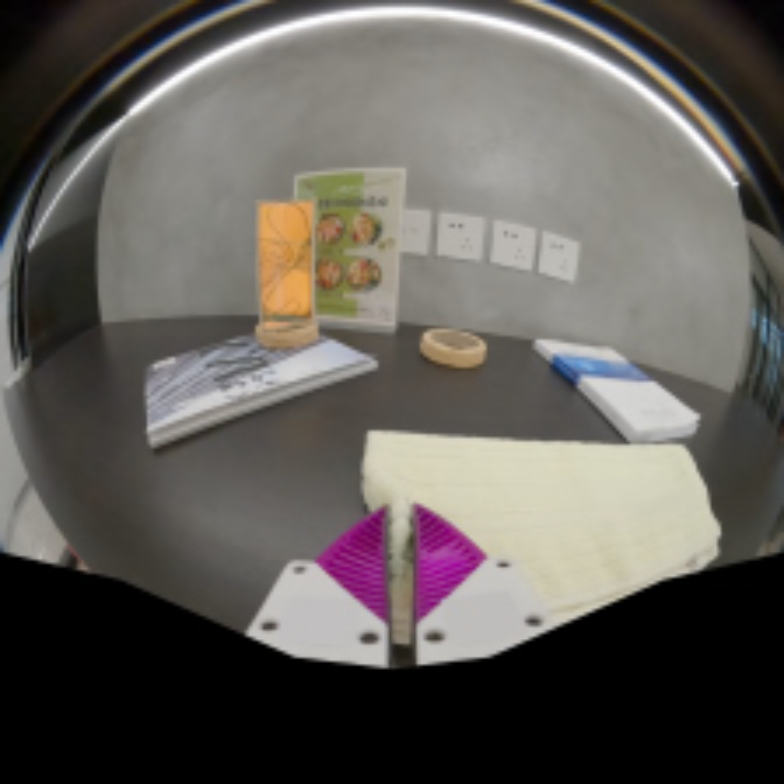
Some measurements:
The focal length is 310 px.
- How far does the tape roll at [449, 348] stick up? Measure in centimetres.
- 2.9 cm
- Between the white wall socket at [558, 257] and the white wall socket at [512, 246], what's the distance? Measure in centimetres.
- 10.0 cm
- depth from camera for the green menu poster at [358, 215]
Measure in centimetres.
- 47.3 cm
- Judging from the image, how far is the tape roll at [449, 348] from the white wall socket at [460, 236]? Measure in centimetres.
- 24.7 cm
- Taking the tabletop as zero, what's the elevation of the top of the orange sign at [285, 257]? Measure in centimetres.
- 21.8 cm
